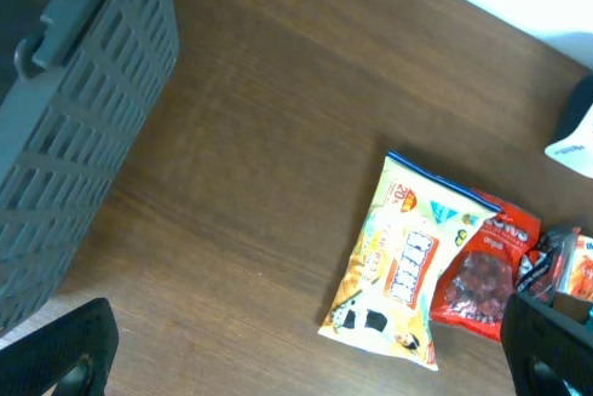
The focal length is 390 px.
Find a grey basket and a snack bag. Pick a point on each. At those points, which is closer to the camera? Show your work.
Grey basket: at (18, 204), depth ~ 23.5 cm
Snack bag: at (427, 213), depth ~ 43.3 cm
Compare the depths: 23.5 < 43.3
Closer to the camera: grey basket
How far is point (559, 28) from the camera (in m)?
0.497
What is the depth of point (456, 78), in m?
0.503
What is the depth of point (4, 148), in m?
0.206
